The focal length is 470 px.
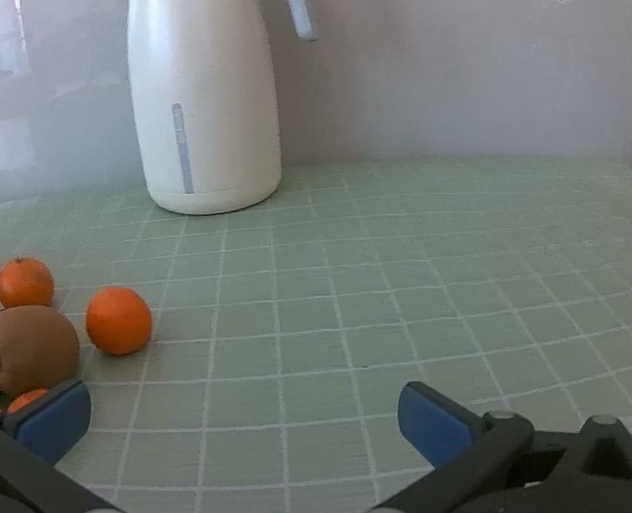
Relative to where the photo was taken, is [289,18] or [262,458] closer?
[262,458]

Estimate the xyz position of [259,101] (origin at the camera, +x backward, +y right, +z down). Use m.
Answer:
(-0.385, -0.045, -0.130)

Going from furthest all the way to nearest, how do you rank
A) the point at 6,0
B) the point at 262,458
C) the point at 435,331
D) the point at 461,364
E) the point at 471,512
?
the point at 6,0 > the point at 435,331 > the point at 461,364 > the point at 262,458 > the point at 471,512

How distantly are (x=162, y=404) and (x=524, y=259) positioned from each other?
26.7 cm

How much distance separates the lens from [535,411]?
0.694ft

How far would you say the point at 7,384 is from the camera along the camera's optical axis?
0.190m

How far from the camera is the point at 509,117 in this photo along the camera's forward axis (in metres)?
0.515

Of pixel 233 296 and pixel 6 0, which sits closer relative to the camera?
pixel 233 296

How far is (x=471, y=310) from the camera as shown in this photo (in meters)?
0.285

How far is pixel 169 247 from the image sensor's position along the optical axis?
361mm

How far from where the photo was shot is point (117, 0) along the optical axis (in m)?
0.419

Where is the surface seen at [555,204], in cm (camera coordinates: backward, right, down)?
(-41.7, 23.2, -5.1)

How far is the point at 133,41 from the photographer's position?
13.99 inches

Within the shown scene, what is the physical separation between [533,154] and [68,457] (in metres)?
0.563

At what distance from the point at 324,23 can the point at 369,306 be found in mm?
315

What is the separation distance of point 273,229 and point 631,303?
0.918 ft

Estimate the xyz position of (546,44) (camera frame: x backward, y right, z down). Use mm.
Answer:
(-476, 277, -246)

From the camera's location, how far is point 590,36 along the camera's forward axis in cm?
47.2

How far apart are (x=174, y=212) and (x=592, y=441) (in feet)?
1.285

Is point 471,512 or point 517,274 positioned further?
point 517,274

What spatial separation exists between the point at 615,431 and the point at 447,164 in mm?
456

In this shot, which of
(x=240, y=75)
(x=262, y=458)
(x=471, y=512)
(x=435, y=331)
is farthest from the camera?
(x=240, y=75)

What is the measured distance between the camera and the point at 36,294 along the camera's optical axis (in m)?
0.275
